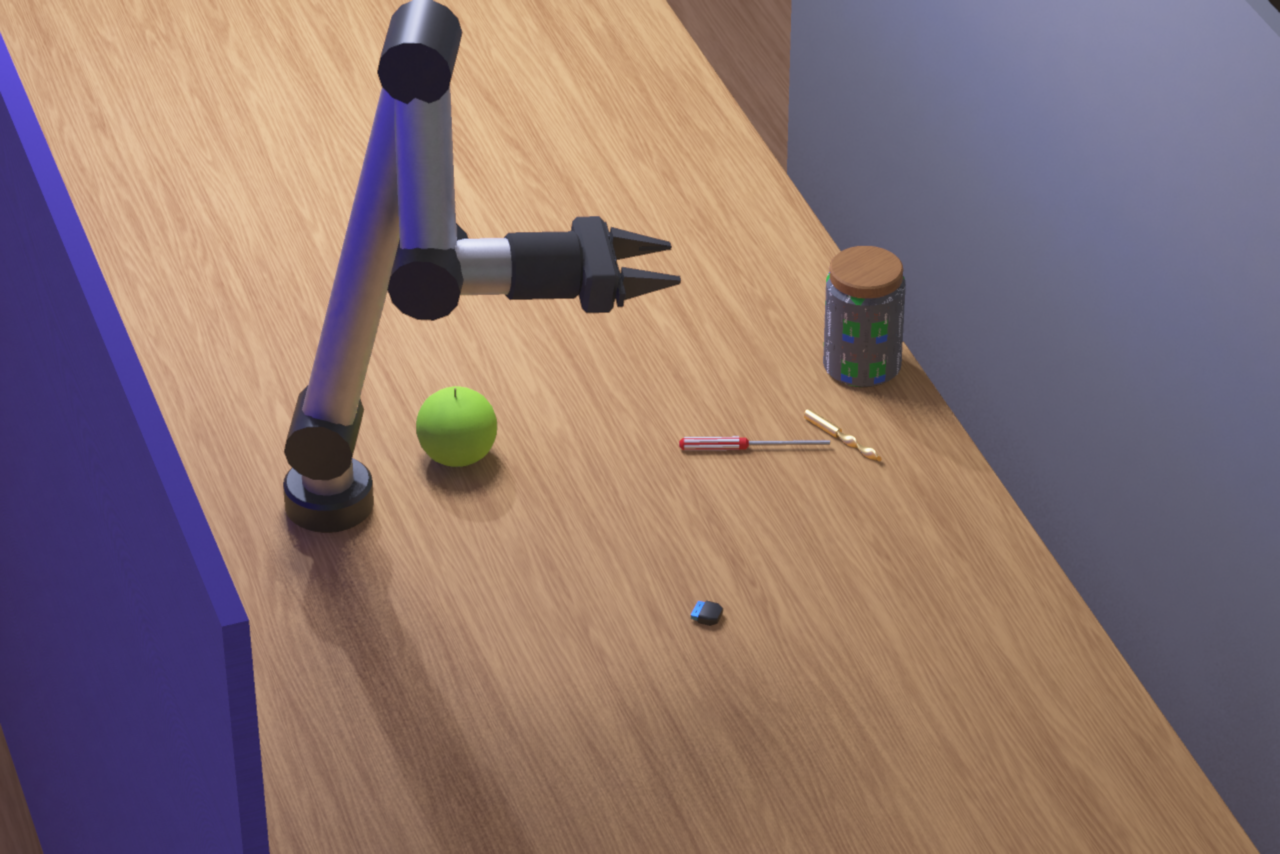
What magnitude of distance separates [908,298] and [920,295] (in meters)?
0.045

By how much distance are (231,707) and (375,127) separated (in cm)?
80.8

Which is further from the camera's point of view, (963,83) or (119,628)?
(963,83)

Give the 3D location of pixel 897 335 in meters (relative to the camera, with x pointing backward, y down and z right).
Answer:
(-3.730, -0.092, 0.258)

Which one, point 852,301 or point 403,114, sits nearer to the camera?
point 403,114

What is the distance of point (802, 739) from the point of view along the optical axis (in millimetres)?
3348

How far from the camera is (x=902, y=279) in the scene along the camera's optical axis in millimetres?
3707

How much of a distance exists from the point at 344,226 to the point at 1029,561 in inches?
34.84

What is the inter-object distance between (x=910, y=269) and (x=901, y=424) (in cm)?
91.8

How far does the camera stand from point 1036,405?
4.302 metres

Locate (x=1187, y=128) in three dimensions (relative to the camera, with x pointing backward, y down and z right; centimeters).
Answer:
(-375.2, -30.1, 55.3)

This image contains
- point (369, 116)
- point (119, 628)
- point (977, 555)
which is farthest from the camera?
point (369, 116)

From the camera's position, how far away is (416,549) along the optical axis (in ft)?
11.674

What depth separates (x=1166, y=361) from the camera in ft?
12.875

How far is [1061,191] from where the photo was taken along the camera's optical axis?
409.6cm

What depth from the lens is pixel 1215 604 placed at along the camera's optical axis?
12.919 feet

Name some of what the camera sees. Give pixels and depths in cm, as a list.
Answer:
- jar (864, 316): 369.5 cm
- screwdriver (734, 443): 367.0 cm

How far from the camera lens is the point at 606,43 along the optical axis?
4.268 meters
